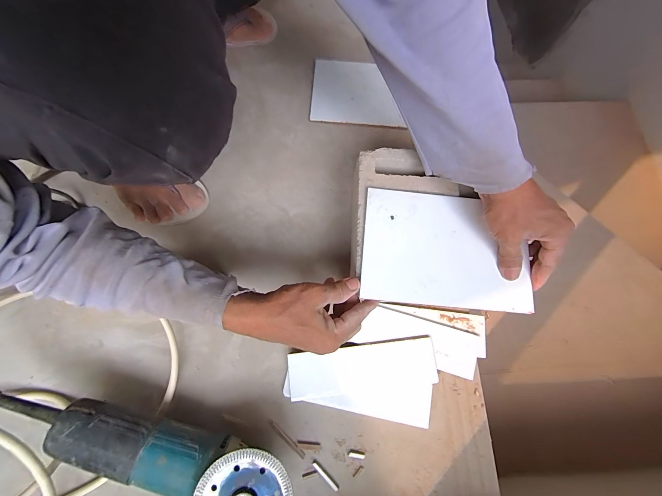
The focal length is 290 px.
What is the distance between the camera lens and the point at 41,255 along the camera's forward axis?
23.0 centimetres

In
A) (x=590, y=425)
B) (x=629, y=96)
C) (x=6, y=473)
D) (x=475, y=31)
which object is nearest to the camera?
(x=475, y=31)

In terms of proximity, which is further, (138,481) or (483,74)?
(138,481)

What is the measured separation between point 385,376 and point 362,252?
18.1 cm

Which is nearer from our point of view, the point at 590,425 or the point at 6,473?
the point at 6,473

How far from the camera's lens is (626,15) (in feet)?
3.08

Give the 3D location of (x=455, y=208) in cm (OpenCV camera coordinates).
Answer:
(15.6, -5.0, 35.9)

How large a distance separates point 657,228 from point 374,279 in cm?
113.8

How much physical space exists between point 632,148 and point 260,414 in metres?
1.29

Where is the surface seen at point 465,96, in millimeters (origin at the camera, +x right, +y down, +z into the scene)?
(120, -136, 256)

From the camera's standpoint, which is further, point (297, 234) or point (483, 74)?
point (297, 234)

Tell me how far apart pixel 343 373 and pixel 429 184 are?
0.28 meters

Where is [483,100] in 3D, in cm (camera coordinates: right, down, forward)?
(13.6, -13.2, 25.6)

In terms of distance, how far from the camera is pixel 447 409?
0.39 metres

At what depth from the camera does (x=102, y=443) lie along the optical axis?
0.30 metres

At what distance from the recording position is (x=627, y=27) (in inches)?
36.45

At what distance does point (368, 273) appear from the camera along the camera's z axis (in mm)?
334

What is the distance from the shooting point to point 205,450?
0.32 meters

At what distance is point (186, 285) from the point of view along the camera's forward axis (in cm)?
26.8

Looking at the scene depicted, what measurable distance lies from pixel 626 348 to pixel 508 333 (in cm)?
23.7

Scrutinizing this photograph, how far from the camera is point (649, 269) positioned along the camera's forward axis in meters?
0.64

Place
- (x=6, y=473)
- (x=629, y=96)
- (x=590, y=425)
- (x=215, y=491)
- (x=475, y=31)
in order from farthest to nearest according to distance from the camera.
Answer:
1. (x=629, y=96)
2. (x=590, y=425)
3. (x=6, y=473)
4. (x=215, y=491)
5. (x=475, y=31)

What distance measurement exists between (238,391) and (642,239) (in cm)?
130.0
